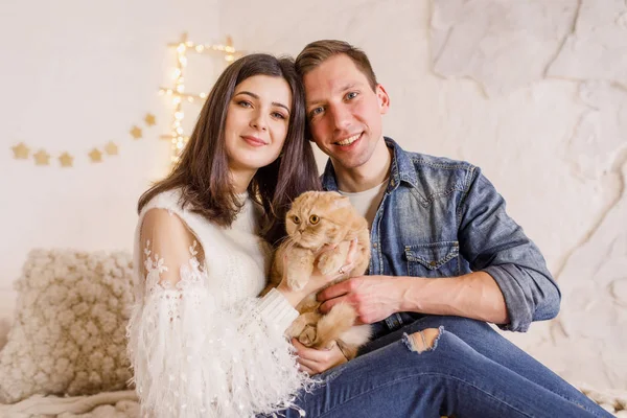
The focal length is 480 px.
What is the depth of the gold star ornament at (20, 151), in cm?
252.3
